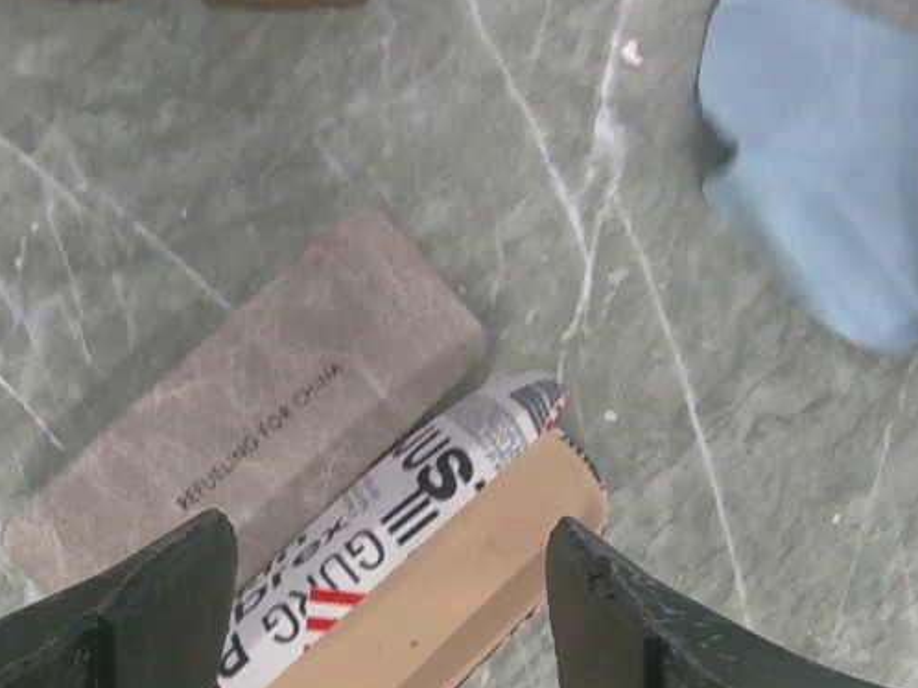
To line up with the light blue cloth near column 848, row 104, the gripper must shift right.
Along the gripper's pointing direction, the light blue cloth lies ahead of the fingertips by 229 mm.
